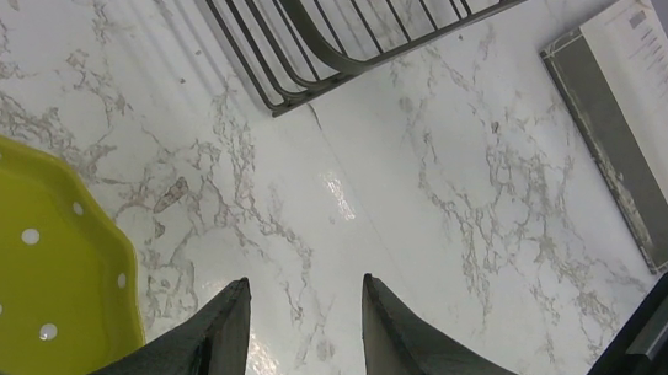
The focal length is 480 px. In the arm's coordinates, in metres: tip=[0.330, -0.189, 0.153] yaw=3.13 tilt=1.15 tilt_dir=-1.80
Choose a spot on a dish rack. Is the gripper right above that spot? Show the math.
Dish rack: at (369, 4)
Spot straight below the gripper: (200, 313)
Offset right in the picture ≈ 0.117 m
Offset up in the picture ≈ 0.236 m
Picture right, in the arm's axes = (cos(yaw), sin(yaw)) = (cos(3.13), sin(3.13)) = (-1.000, 0.012)
Picture up, in the arm's axes = (-sin(yaw), cos(yaw)) = (-0.012, -1.000)
Move = offset right * picture right + offset up * picture up = 0.117 * (-1.000, 0.012) + 0.236 * (-0.012, -1.000) = (-0.120, -0.235) m
Target = tip + move = (0.330, -0.189) + (-0.120, -0.235) = (0.210, -0.424) m
Distance to move = sqrt((-0.120)^2 + (-0.235)^2) = 0.264 m
Lined up (within 0.02 m)? 0.264 >= 0.02, so no
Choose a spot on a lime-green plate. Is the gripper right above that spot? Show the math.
Lime-green plate: at (22, 271)
Spot straight below the gripper: (200, 313)
Offset right in the picture ≈ -0.089 m
Offset up in the picture ≈ 0.018 m
Picture right, in the arm's axes = (cos(yaw), sin(yaw)) = (cos(3.13), sin(3.13)) = (-1.000, 0.012)
Picture up, in the arm's axes = (-sin(yaw), cos(yaw)) = (-0.012, -1.000)
Move = offset right * picture right + offset up * picture up = -0.089 * (-1.000, 0.012) + 0.018 * (-0.012, -1.000) = (0.089, -0.019) m
Target = tip + move = (0.330, -0.189) + (0.089, -0.019) = (0.419, -0.208) m
Distance to move = sqrt(0.089^2 + (-0.019)^2) = 0.091 m
Lined up (within 0.02 m)? 0.091 >= 0.02, so no
